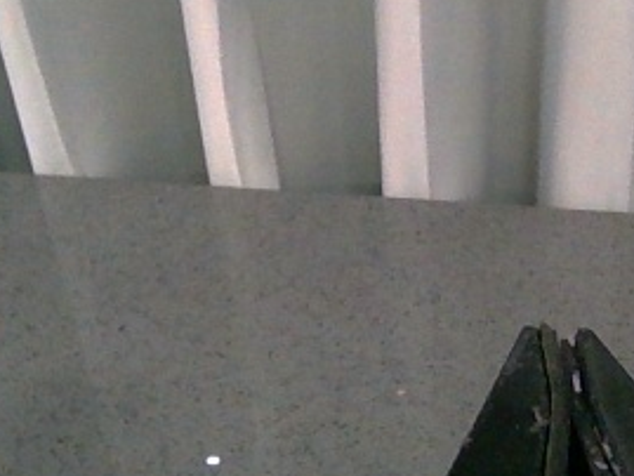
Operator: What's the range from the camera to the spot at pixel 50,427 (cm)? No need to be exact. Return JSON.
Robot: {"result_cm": 49}
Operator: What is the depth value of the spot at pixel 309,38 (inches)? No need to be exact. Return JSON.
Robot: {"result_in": 25}
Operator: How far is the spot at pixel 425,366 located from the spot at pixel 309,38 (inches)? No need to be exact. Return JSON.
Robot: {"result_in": 10}
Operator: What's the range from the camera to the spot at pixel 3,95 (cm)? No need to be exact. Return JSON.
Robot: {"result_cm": 72}
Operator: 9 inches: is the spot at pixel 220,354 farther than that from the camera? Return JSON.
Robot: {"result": true}
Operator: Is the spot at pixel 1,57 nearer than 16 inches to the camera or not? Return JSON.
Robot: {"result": false}
